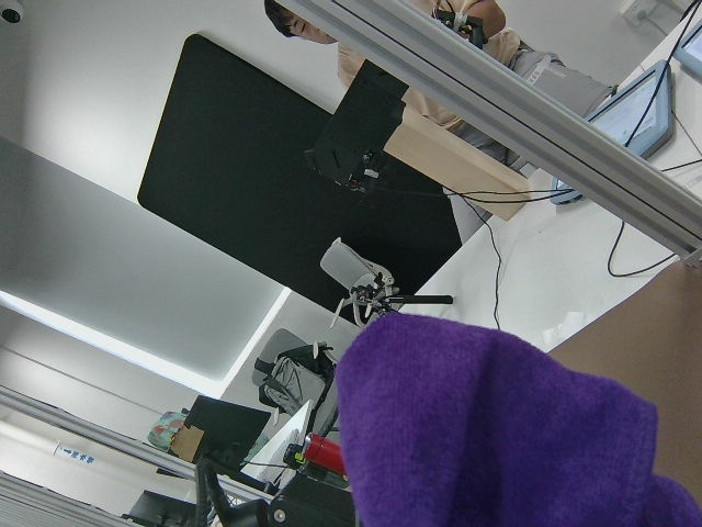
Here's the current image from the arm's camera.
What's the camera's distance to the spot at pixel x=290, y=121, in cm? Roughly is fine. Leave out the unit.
262
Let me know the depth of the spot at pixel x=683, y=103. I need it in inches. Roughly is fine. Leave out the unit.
37
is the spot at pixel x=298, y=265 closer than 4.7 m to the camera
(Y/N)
Y
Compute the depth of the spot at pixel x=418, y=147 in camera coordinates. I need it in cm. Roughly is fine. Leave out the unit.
128
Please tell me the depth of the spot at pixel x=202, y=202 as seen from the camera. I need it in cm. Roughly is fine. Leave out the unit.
305
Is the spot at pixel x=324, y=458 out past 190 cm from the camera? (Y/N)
N
